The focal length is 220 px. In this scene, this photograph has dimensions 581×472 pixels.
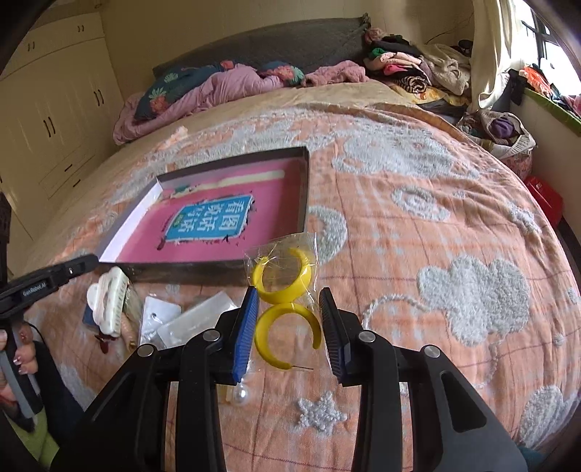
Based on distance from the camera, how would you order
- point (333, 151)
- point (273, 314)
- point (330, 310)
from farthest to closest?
point (333, 151) → point (273, 314) → point (330, 310)

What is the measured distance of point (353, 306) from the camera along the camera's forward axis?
17.4 cm

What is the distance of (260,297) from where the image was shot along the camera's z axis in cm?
12.3

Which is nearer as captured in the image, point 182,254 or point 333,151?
point 182,254

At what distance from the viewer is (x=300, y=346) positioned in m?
0.16

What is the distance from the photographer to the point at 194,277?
208 mm

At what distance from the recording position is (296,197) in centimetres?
29.5

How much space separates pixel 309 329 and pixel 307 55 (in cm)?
205.0

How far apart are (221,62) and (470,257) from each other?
203.4cm

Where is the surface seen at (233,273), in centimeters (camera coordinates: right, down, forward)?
(-4.9, 3.2, 19.6)

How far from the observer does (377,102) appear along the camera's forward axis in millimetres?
656

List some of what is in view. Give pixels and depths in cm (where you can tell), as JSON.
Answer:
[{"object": "pearl earring", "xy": [241, 393], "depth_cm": 13.7}, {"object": "pink quilt", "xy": [203, 94], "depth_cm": 121.3}, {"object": "clear bag", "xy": [283, 261]}, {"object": "orange bedspread", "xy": [417, 236], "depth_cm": 20.6}]

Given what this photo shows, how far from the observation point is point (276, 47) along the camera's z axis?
1394mm

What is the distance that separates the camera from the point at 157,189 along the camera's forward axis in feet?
1.26

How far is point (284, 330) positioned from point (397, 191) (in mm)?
221

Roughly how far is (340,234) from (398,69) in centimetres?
153.3

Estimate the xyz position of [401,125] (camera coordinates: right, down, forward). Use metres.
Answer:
(0.283, -0.284, 0.455)
